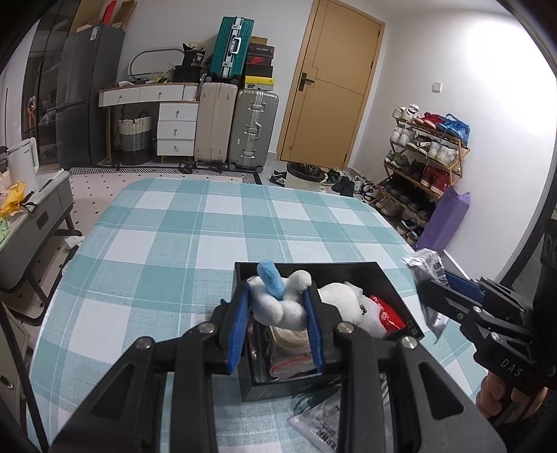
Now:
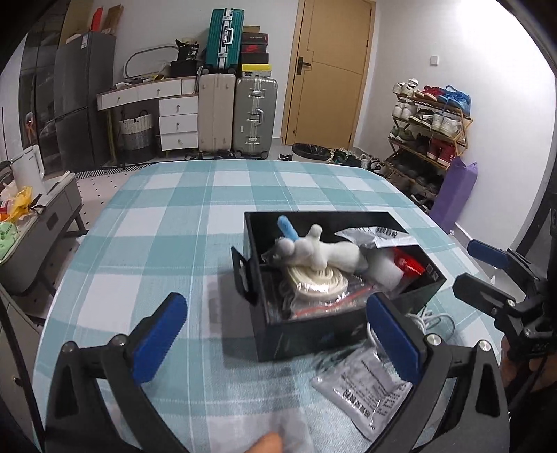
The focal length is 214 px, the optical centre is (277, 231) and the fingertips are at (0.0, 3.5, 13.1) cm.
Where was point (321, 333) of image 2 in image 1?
[301, 385]
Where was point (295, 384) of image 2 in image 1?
[274, 422]
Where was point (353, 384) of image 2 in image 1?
[326, 425]
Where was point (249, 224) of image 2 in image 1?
[239, 274]
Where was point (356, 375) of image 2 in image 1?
[329, 417]
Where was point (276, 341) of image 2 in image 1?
[259, 392]
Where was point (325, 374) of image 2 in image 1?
[301, 415]
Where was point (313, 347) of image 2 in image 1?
[292, 392]
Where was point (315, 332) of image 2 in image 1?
[295, 385]
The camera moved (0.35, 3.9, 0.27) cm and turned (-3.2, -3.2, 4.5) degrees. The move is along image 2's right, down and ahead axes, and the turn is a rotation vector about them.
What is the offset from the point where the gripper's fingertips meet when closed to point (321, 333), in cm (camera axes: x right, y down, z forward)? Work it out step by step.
In image 1: (301, 385)
Lens distortion: too large to triangulate
Estimated depth ≈ 13.9 cm
Right of the camera ≈ 3.2 cm
Down from the camera ≈ 7.3 cm
Offset = (right, down, depth) - fingertips = (3.2, 7.3, 13.9) - (0.0, 3.5, 13.1) = (3.2, 3.8, 0.8) cm
Between the fingers? no
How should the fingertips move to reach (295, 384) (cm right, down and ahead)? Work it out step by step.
In image 1: (274, 422)
Lens distortion: too large to triangulate
Estimated depth ≈ 14.4 cm
Right of the camera ≈ 1.5 cm
Down from the camera ≈ 12.6 cm
Offset = (right, down, depth) - fingertips = (1.5, 12.6, 14.4) - (0.0, 3.5, 13.1) = (1.5, 9.1, 1.3) cm
Between the fingers? no
